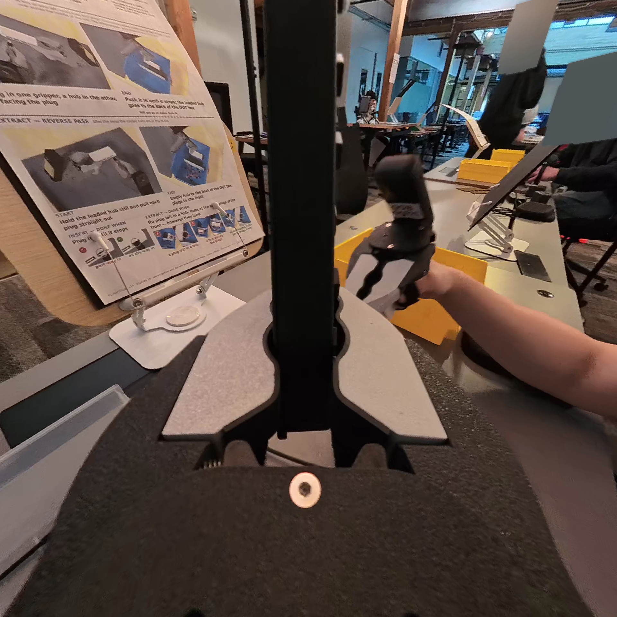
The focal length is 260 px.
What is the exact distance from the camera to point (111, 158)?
319 mm

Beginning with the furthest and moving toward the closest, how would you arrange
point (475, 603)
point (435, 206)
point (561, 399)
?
point (435, 206), point (561, 399), point (475, 603)

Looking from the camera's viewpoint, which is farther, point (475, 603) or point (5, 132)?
point (5, 132)

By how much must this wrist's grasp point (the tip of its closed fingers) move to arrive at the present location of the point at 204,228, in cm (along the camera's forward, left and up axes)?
(27.1, 16.5, 11.9)

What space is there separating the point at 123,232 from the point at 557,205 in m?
2.143

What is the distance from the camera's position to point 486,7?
422.9 centimetres

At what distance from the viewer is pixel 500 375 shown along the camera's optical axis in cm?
44.4

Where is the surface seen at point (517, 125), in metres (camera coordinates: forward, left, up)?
(2.032, -1.641, 1.439)

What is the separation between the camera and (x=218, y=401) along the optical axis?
70 millimetres

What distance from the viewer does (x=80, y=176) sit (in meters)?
0.298

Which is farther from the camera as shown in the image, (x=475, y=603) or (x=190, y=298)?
(x=190, y=298)

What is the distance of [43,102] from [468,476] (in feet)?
1.506

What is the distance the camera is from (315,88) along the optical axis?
0.075 m

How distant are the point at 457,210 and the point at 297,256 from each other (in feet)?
4.820

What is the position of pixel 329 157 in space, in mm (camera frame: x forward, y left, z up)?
(78, -6, 45)

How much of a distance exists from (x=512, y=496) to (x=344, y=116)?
93.16 inches

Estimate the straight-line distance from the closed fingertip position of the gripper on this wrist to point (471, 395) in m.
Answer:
0.397

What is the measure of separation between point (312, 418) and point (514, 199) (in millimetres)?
1829

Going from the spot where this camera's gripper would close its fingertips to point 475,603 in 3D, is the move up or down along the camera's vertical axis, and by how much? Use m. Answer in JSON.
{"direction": "down", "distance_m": 0.051}

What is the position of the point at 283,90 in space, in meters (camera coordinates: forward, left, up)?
(0.075, 0.007, 0.063)

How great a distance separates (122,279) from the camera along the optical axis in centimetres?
32.7

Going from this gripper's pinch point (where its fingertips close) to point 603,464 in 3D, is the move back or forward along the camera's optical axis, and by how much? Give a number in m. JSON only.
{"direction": "forward", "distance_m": 0.187}

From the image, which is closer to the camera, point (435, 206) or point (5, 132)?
point (5, 132)

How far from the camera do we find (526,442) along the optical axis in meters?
0.350

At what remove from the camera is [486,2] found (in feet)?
13.733

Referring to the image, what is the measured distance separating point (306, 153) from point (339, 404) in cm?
7.4

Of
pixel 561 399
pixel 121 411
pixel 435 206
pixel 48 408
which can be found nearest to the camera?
pixel 121 411
